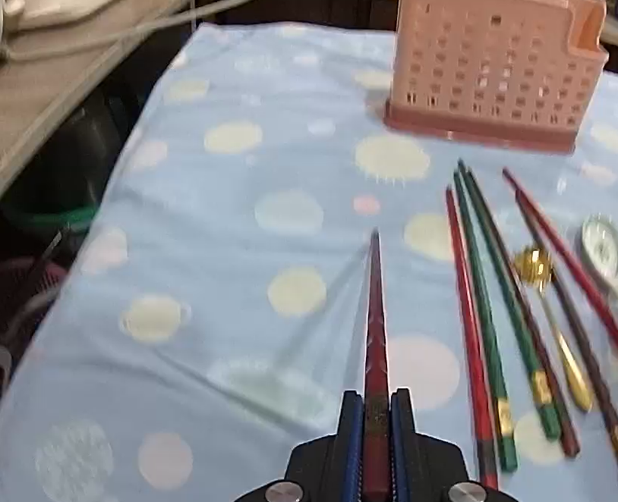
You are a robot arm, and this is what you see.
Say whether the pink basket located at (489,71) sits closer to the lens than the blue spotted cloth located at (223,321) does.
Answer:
Nope.
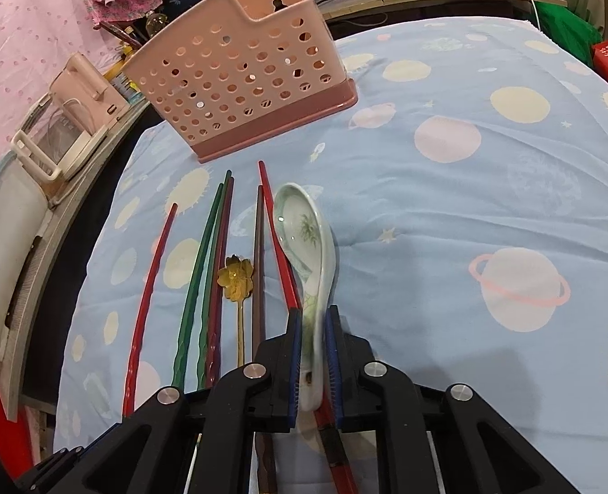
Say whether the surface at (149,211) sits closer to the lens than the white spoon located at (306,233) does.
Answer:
Nope.
